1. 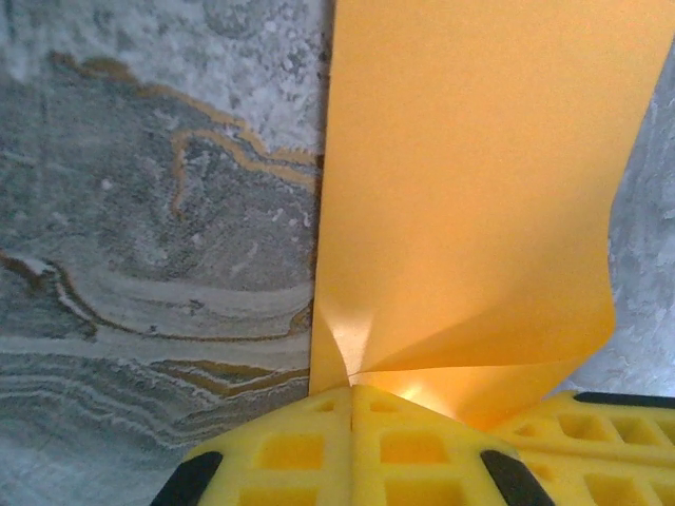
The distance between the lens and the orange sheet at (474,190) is 9 cm.
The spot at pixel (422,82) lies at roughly 7 cm from the camera.
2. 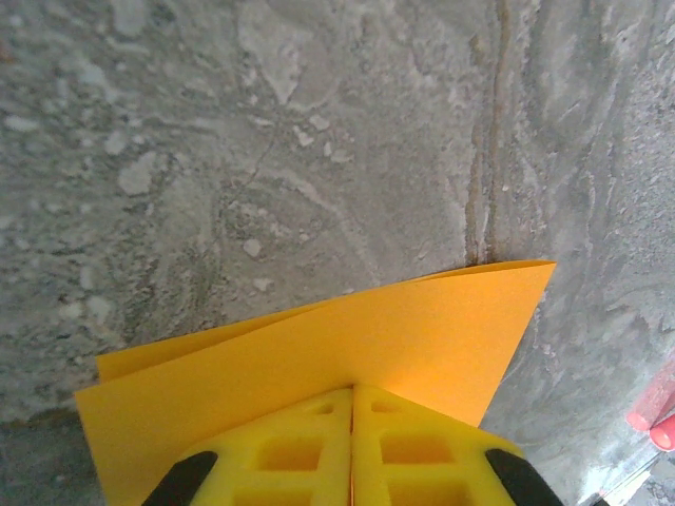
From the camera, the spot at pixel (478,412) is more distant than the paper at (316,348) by 5 cm.
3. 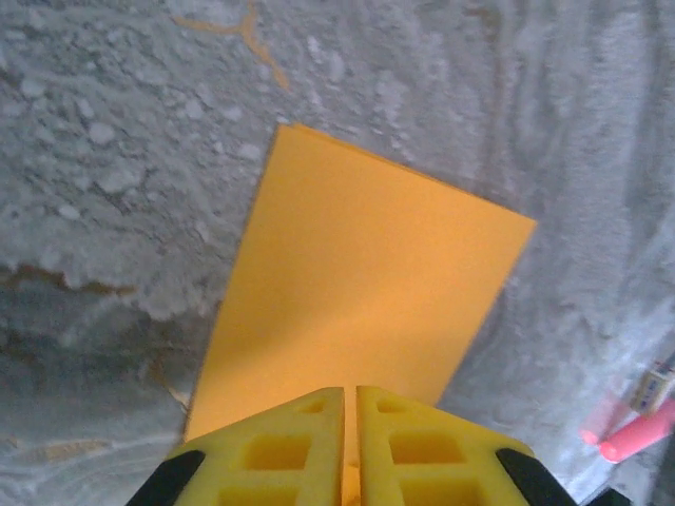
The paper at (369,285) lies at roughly 11 cm from the camera.
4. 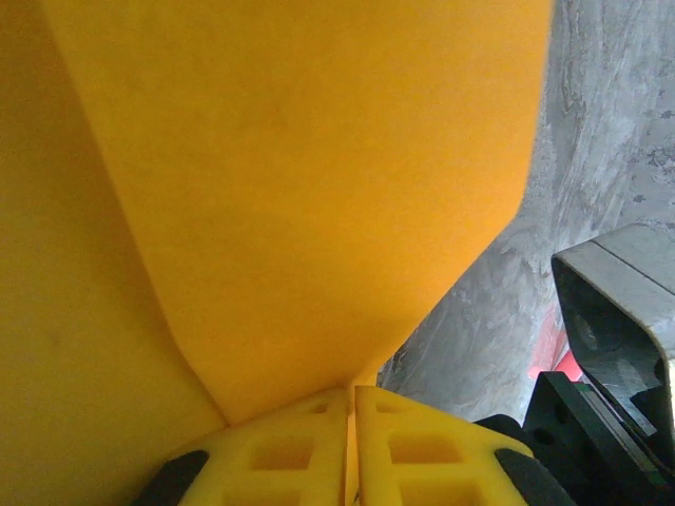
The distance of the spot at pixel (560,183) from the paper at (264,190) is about 20 cm.
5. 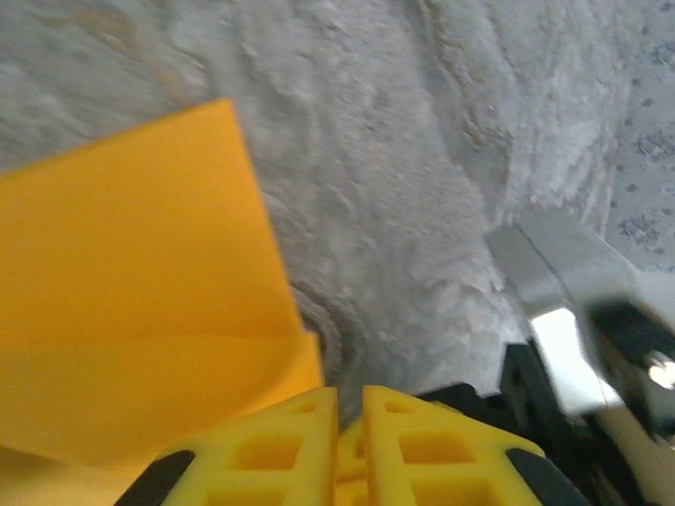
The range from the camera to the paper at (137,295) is 8 cm.
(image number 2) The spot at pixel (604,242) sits 12 cm from the camera.
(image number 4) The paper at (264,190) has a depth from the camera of 6 cm.
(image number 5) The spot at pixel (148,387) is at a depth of 9 cm.
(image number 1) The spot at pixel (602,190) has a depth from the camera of 11 cm.
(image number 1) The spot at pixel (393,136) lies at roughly 7 cm from the camera.
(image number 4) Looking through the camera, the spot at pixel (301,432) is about 7 cm away.
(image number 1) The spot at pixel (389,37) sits 6 cm from the camera.
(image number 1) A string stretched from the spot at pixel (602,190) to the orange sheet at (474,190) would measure 5 cm.
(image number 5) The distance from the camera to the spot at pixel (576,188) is 38 cm.
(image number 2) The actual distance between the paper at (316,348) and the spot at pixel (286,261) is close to 2 cm.
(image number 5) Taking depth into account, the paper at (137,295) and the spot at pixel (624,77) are 56 cm apart.
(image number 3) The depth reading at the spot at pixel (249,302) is 9 cm.
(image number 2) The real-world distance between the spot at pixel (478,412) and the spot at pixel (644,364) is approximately 17 cm.
